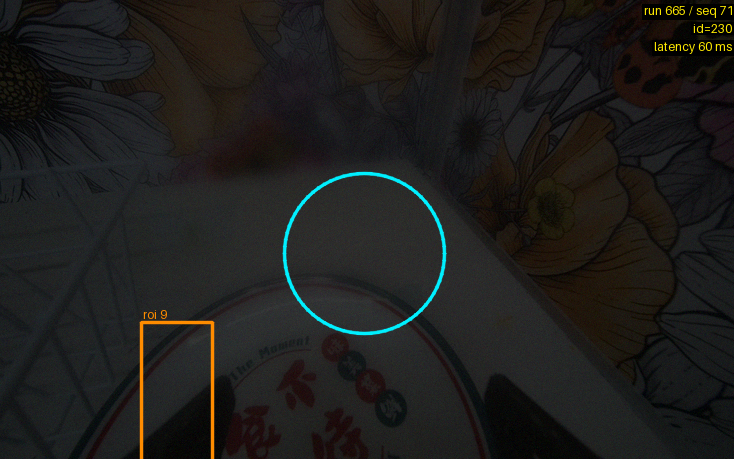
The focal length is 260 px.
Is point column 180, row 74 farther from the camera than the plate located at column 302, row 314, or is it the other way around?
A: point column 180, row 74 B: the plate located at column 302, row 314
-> A: point column 180, row 74
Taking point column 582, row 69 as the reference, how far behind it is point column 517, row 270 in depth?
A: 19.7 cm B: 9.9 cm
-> B: 9.9 cm
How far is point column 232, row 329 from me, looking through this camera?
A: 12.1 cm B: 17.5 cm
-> B: 17.5 cm
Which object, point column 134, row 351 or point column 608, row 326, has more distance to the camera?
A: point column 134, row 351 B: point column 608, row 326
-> B: point column 608, row 326
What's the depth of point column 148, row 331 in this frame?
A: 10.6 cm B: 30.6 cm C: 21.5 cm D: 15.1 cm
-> C: 21.5 cm
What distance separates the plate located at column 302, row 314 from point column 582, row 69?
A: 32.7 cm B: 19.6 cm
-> A: 32.7 cm
